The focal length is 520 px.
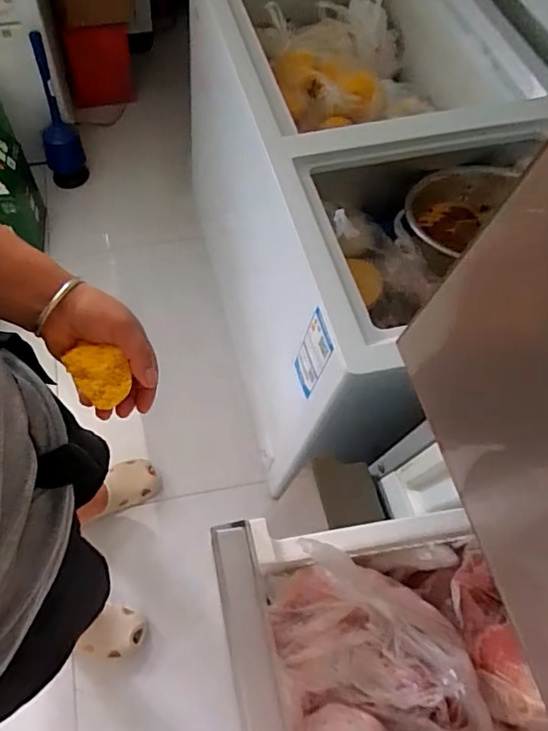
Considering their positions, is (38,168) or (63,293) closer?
(63,293)

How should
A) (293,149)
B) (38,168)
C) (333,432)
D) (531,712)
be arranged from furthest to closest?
(38,168) > (293,149) > (333,432) > (531,712)

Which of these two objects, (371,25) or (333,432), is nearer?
(333,432)

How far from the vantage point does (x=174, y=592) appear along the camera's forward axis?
1.270 meters

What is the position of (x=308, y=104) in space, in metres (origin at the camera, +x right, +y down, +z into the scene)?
(0.064, -0.558, 1.084)

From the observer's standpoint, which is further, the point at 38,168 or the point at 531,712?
the point at 38,168

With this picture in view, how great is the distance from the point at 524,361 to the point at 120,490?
3.204 feet

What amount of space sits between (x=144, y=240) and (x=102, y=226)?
168 millimetres

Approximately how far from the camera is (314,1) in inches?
46.59

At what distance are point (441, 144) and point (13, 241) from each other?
734 millimetres

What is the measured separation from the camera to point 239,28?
0.989 meters

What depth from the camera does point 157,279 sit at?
5.624 ft

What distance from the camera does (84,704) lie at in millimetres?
1160

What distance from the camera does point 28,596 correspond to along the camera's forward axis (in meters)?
0.386

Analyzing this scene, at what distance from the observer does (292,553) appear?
0.365 m

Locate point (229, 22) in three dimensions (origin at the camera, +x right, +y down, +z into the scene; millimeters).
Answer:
(-98, -719, 1023)

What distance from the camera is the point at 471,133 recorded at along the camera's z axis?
0.889 m

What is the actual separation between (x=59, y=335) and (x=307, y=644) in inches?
11.88

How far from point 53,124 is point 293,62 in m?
0.904

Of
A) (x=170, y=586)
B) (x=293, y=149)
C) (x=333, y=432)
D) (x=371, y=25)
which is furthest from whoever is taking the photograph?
(x=170, y=586)

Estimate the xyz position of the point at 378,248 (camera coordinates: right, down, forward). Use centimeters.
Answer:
(16.0, -20.1, 88.8)

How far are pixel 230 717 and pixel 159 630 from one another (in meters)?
0.223

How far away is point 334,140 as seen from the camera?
2.725ft
